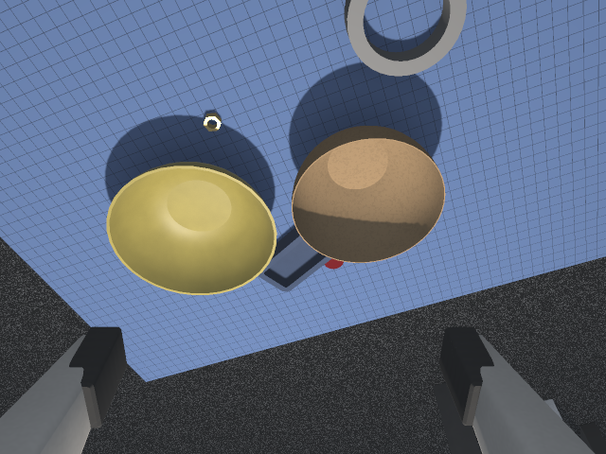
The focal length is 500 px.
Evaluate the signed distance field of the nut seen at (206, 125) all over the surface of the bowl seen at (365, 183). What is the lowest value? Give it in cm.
9.3

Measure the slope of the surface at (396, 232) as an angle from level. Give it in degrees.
73

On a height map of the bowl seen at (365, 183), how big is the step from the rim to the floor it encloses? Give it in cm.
7.9

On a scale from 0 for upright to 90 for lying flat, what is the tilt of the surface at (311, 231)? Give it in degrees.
11

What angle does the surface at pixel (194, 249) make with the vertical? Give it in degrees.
50

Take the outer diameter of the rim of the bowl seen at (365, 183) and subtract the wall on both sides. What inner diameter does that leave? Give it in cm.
14.8

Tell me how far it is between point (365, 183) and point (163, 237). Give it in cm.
24.6

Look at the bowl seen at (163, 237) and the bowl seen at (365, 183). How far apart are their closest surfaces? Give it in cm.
2.5

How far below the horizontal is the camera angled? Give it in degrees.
51

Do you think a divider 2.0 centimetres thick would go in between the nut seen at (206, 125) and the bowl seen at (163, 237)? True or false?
True.

